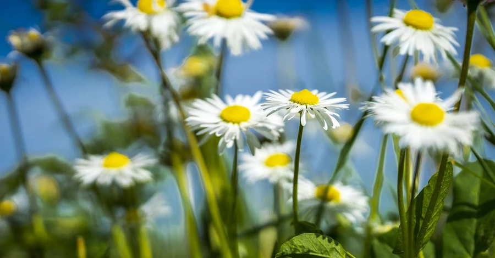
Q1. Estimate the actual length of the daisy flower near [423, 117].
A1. Approximately 2.5 centimetres.

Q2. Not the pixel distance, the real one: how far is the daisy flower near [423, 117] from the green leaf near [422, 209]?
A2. Approximately 3.5 centimetres.

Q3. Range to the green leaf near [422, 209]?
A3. Approximately 18.2 centimetres.

